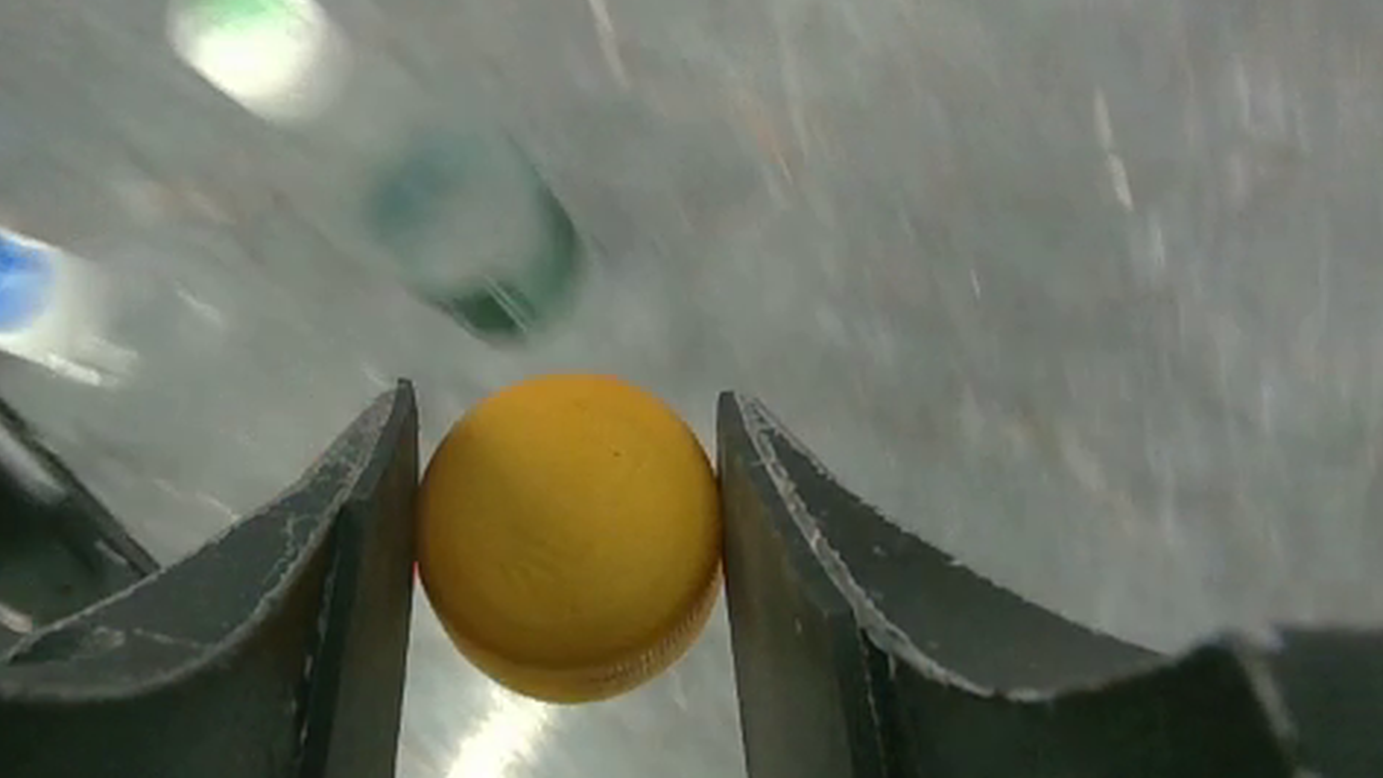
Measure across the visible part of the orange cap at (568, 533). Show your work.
Physical size ≈ 4.0 cm
Edges: (568, 375), (568, 703)
Apparent size = 703 - 375 = 328 px
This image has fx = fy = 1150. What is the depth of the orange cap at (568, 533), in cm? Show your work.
Depth = focal length · physical size / apparent size = 1150 · 4.0 / 328 = 14.0 cm
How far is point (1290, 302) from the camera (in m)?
0.398
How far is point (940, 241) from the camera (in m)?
0.443
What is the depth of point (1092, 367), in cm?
41.1
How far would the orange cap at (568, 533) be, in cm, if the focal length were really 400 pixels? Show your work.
Depth = focal length · physical size / apparent size = 400 · 4.0 / 328 = 4.9 cm
